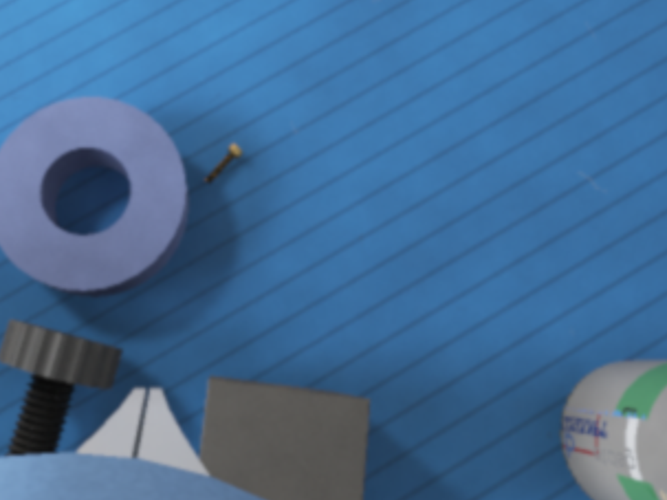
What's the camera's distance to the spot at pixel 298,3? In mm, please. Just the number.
234

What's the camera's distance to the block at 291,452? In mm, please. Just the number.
155

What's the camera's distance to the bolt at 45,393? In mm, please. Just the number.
163

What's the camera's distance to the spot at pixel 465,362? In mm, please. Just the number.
217

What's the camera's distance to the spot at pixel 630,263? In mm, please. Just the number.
237

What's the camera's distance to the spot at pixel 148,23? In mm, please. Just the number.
219

